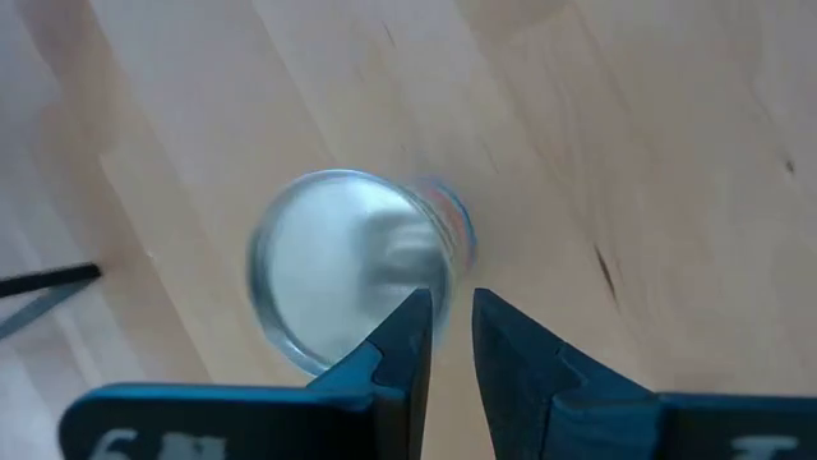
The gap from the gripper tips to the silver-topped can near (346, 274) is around 42 mm.
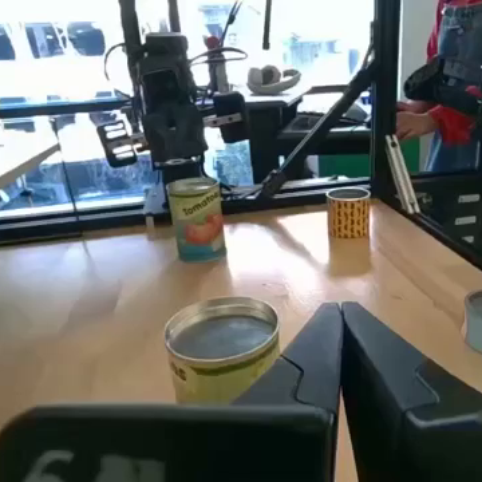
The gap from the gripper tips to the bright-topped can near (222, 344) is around 146 mm.
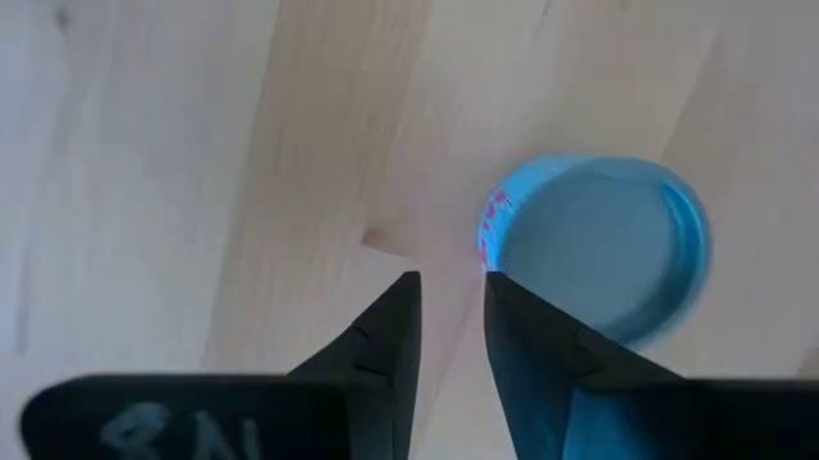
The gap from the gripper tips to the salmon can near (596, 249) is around 67 mm.
